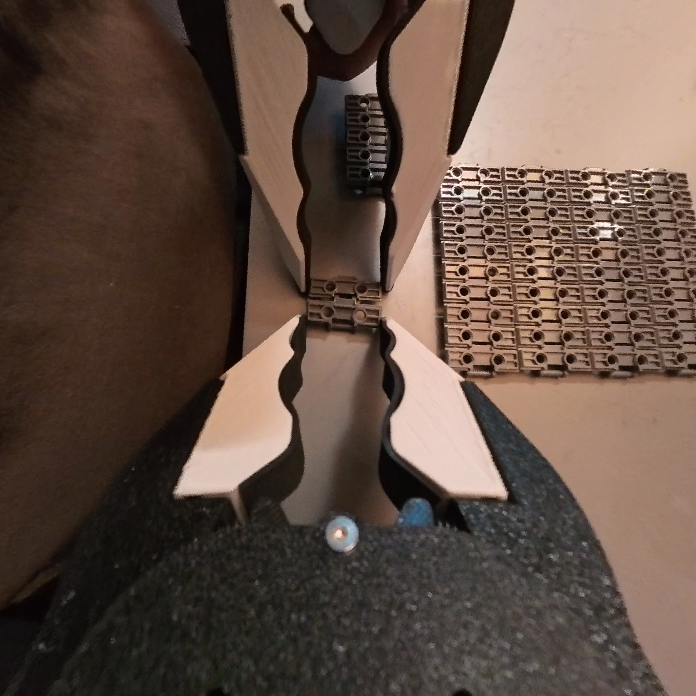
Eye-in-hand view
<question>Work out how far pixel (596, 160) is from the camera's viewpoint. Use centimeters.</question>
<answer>About 18.4 cm.</answer>
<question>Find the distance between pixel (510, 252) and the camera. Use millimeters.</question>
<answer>About 162 mm.</answer>
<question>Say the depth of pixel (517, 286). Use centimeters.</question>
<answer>About 15.9 cm.</answer>
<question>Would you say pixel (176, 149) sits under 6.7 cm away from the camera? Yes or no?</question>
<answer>No.</answer>
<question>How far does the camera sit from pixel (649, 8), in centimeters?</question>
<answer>About 20.9 cm.</answer>
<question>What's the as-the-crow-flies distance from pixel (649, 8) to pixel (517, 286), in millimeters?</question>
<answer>About 249 mm.</answer>
